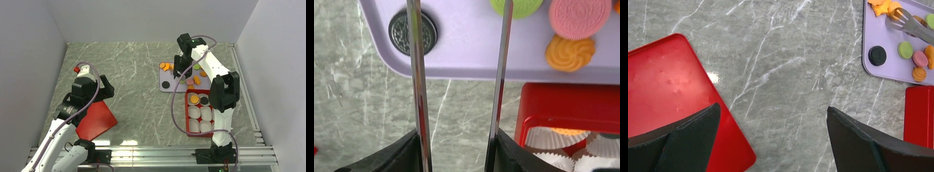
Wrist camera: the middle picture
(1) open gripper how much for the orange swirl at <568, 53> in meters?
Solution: 0.040 m
